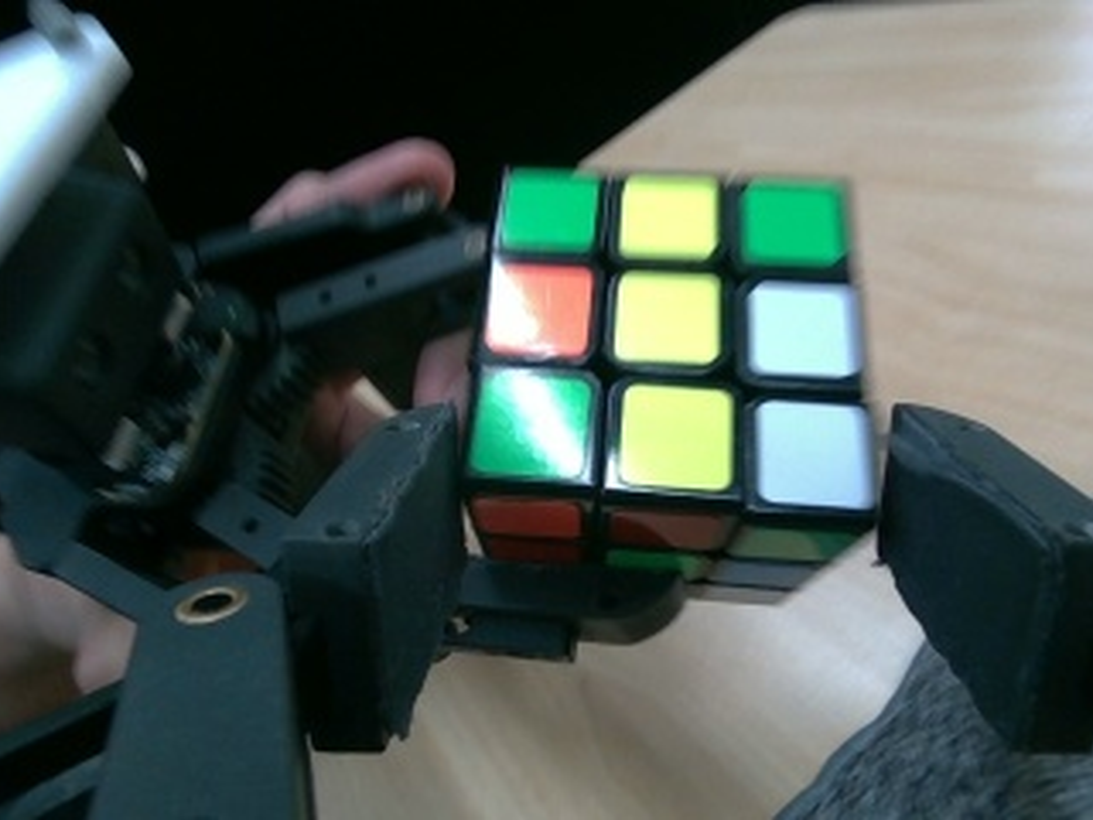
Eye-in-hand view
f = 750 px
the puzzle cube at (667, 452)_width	52 millimeters
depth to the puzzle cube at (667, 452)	100 millimeters
